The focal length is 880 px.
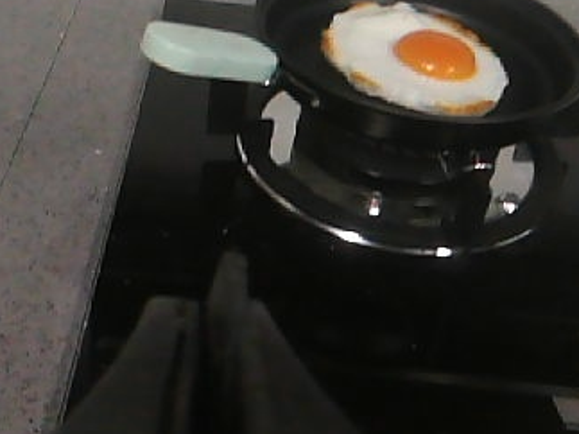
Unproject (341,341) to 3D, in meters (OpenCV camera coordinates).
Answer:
(0.022, 0.054, 0.389)

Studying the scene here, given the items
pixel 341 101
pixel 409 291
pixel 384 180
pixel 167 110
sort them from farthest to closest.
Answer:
1. pixel 167 110
2. pixel 384 180
3. pixel 409 291
4. pixel 341 101

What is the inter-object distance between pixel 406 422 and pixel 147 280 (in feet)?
0.422

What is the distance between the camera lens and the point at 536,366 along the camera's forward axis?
395 mm

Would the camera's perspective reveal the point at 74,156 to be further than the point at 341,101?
Yes

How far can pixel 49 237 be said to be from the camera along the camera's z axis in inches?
16.43

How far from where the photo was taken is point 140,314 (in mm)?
375

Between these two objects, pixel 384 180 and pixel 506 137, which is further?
pixel 384 180

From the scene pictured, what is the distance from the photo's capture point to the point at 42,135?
1.570ft

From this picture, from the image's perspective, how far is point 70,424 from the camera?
8.7cm

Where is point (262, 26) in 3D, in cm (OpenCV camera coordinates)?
(-1.3, -9.4, 43.0)

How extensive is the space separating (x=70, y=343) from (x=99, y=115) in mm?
173

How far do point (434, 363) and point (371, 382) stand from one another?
3.1 cm

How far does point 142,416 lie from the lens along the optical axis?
0.291ft

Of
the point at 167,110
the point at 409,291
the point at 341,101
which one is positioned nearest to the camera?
the point at 341,101

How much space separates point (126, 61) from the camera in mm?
550

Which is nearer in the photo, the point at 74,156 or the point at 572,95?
the point at 572,95

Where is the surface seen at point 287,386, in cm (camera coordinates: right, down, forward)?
(0.0, 1.8, 9.7)

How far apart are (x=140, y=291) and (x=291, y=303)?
6.8 cm

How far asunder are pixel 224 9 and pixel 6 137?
8.31 inches

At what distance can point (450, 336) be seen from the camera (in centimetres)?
40.2

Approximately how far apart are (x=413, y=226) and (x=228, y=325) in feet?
1.086

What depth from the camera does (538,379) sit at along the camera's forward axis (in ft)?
1.279
